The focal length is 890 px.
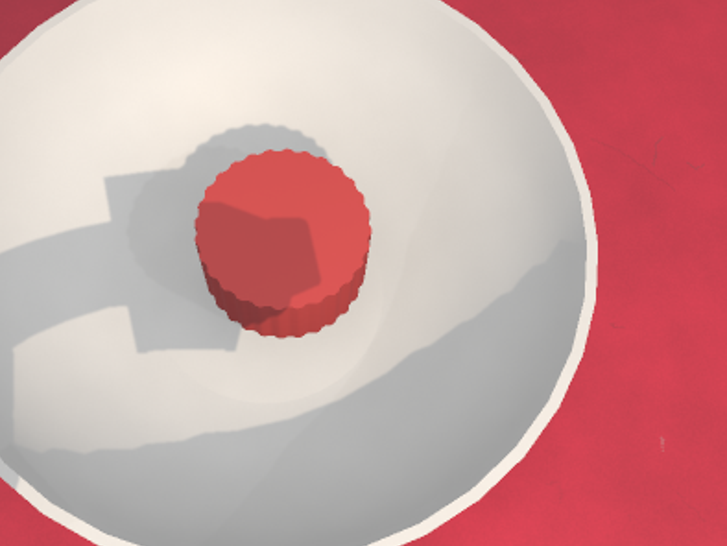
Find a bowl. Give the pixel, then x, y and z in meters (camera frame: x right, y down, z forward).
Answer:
(131, 323), at (-0.072, 0.016, 0.274)

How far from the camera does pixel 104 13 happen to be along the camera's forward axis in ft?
0.870

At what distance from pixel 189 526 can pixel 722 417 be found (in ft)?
0.549

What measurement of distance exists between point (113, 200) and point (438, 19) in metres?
0.116

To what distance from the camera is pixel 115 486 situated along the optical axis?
0.762ft

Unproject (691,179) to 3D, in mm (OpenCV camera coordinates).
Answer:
(113, -32, 311)

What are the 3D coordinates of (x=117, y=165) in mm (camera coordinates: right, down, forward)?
(-79, -34, 284)

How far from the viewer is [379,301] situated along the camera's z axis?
0.283m

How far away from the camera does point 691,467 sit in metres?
0.273

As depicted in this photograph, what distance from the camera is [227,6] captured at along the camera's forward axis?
280 mm

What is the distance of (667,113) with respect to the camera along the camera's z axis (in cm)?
32.1

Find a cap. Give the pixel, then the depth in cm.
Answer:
[283,242], 25.9 cm

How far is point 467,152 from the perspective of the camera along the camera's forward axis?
28.1 centimetres

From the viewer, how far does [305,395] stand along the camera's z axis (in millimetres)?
269
